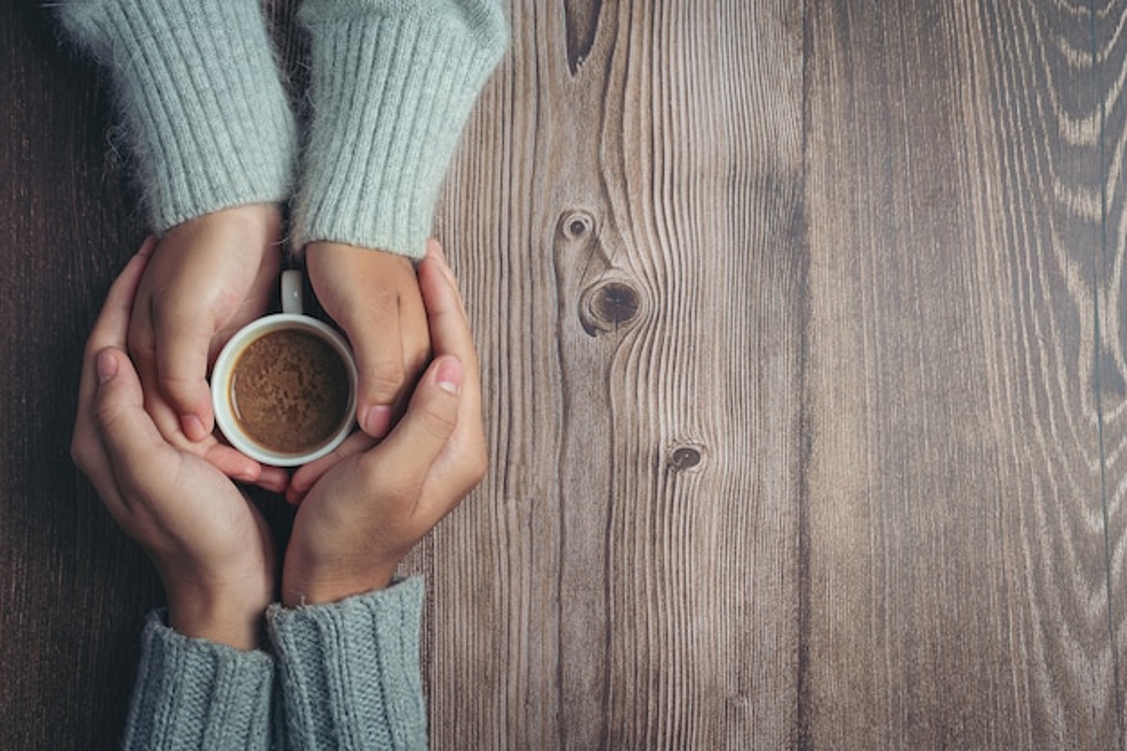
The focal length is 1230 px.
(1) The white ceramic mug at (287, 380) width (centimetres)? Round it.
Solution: roughly 6 cm
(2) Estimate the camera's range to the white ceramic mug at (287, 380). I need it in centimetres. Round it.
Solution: roughly 55 cm
